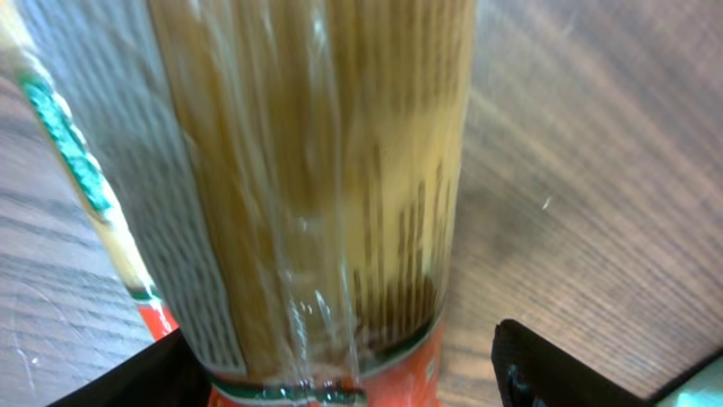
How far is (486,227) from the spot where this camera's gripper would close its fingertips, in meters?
0.047

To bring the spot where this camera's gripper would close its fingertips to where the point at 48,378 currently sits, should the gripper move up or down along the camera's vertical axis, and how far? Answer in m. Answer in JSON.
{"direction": "down", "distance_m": 0.022}

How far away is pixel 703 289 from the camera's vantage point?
12.4cm

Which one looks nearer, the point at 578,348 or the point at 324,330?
the point at 324,330

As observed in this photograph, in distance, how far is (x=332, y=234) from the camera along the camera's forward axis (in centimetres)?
6.3

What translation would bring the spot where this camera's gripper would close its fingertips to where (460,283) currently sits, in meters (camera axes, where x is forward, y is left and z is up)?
(0.018, -0.032, 0.010)

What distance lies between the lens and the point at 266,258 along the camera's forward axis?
2.43 inches

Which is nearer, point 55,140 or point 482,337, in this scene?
point 55,140

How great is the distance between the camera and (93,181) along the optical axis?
0.086 metres

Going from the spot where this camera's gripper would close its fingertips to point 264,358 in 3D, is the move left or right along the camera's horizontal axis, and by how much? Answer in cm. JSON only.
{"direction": "left", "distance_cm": 1.7}

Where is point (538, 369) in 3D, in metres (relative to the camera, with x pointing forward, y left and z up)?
(0.072, -0.036, -0.033)

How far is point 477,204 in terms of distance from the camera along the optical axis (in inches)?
3.95

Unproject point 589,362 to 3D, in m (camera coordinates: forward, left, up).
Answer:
(0.138, -0.088, -0.061)

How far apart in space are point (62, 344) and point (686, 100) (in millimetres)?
188

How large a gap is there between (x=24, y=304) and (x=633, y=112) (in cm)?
17.3

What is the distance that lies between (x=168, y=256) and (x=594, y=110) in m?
0.101

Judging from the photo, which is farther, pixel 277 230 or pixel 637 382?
pixel 637 382

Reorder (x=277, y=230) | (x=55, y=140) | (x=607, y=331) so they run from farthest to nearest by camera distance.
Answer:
(x=607, y=331) > (x=55, y=140) > (x=277, y=230)

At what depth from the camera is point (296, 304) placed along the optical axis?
0.213 ft

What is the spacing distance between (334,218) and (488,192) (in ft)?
0.177

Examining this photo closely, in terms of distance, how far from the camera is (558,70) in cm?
8.5

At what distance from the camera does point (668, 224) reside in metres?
0.110

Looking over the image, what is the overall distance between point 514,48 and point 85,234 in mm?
115

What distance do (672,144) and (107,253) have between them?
0.506 feet

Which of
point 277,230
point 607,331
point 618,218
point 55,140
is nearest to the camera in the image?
point 277,230

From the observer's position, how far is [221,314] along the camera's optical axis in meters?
0.066

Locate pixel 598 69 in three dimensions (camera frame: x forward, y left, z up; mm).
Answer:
(86, -57, 31)
